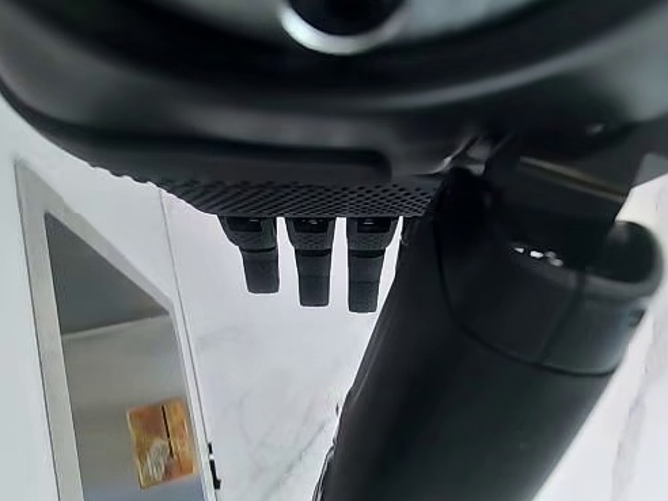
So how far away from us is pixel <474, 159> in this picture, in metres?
0.059 metres.
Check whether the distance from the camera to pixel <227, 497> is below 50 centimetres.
No.
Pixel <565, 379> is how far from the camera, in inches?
Close to 2.3 inches.
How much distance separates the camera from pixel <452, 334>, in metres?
Roughly 0.060 metres from the viewpoint.
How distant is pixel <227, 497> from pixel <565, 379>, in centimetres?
It's about 71.0 centimetres.
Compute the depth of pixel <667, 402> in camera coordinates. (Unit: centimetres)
It's roughly 71.3 centimetres from the lens.
